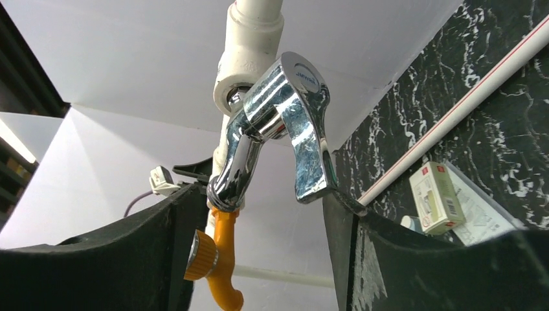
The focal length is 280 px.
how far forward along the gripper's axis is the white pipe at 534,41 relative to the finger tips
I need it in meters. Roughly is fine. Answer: Around 0.26 meters
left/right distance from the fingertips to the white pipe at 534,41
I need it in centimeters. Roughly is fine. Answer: 35 centimeters right
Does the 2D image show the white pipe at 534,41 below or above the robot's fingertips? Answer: Above
